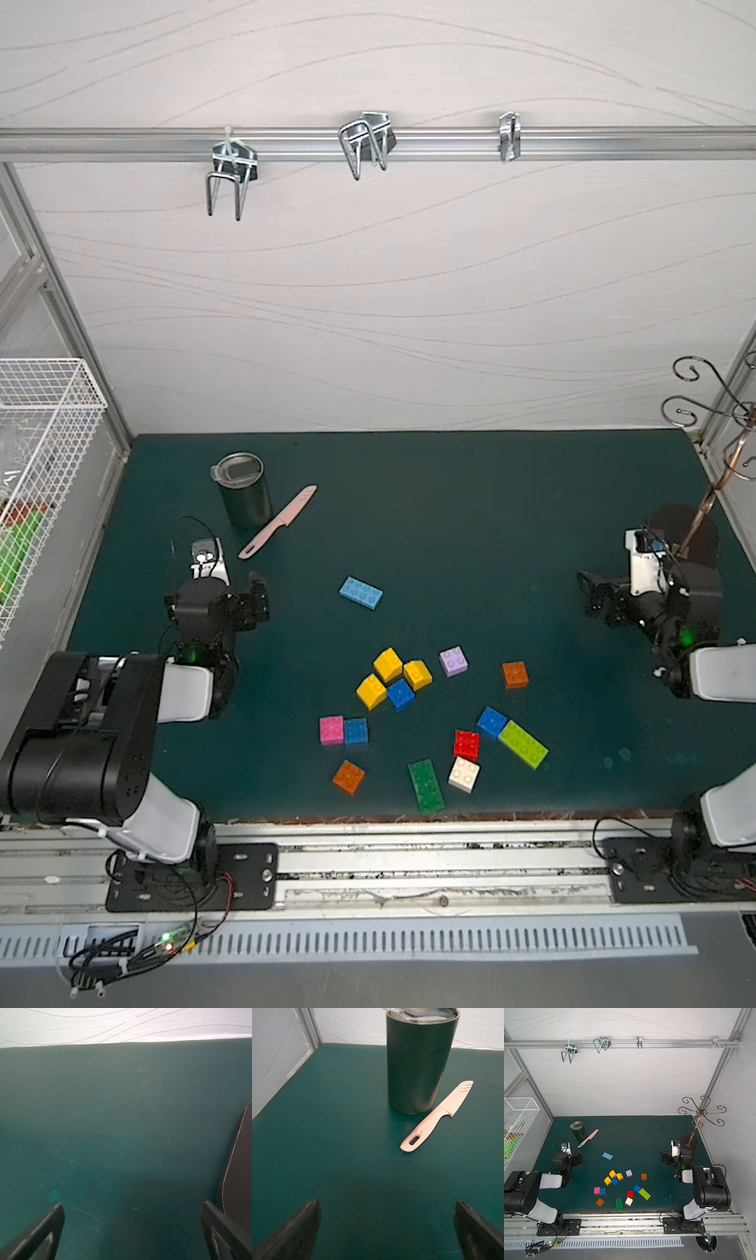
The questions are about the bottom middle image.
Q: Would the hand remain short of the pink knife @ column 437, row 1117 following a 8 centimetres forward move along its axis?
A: yes
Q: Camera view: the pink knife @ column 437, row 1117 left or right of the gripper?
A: right
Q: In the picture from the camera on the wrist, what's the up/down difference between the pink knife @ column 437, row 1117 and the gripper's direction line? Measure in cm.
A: up 0.9 centimetres
